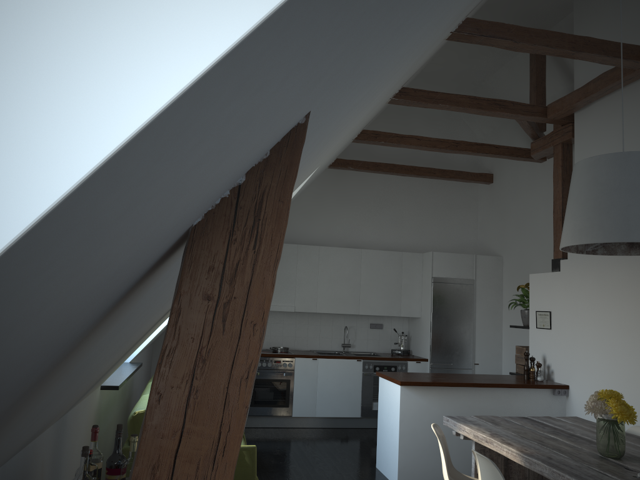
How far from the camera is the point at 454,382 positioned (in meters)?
5.01

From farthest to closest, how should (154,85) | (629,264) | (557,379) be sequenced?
(557,379)
(629,264)
(154,85)

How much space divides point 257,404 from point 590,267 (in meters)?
4.15

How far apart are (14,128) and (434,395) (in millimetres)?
5066

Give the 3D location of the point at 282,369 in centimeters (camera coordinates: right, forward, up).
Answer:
(-47, 702, -163)

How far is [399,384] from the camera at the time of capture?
16.1ft

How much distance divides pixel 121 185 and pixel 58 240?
0.18 ft

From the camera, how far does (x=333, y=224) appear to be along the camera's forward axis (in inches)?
320

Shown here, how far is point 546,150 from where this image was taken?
5.95 m

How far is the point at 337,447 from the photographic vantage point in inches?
242

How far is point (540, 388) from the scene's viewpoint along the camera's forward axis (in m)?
5.17

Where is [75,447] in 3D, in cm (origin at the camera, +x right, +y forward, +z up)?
(-133, 302, -113)

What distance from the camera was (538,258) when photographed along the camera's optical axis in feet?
22.9

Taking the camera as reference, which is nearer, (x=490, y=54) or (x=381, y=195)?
(x=490, y=54)

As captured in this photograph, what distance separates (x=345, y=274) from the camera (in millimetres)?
7607

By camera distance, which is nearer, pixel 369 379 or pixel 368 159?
pixel 369 379

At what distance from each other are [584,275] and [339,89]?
189 inches

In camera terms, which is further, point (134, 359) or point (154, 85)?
point (134, 359)

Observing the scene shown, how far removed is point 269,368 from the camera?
699 cm

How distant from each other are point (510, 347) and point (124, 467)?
6.33 metres

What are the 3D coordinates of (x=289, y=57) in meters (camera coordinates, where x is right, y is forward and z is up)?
(-0.03, 0.49, 0.16)

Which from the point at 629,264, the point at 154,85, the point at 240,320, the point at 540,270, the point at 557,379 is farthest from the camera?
the point at 540,270

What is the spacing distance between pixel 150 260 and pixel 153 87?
51 cm
